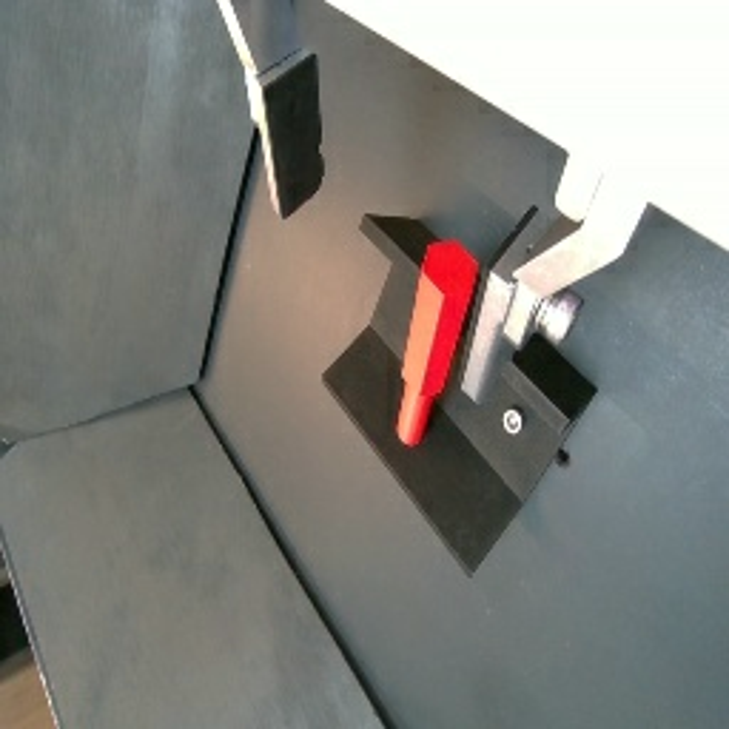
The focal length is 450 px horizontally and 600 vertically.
1. What depth does the camera see the spot at (630, 525) at?
20.6 centimeters.
2. Q: distance between the spot at (46, 420) and the spot at (106, 41)?
28.7 centimeters.
3. Would you say the spot at (351, 234) is behind the spot at (46, 420), depth-wise, from the camera's view? Return a boolean.
False
